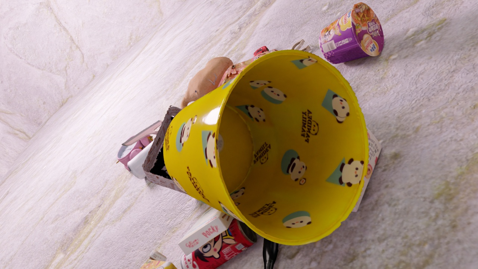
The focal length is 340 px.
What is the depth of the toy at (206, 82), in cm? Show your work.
Edge pixels: (228, 58), (181, 108)
True size ≈ 21.8 cm
Apparent size = √((228 - 181)² + (108 - 58)²) = 69 px
Depth = focal length · true size / apparent size = 340 · 21.8 / 69 = 107.4 cm
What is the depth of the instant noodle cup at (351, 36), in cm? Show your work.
Edge pixels: (319, 36), (383, 36)
True size ≈ 13.7 cm
Apparent size = 383 - 319 = 64 px
Depth = focal length · true size / apparent size = 340 · 13.7 / 64 = 72.8 cm
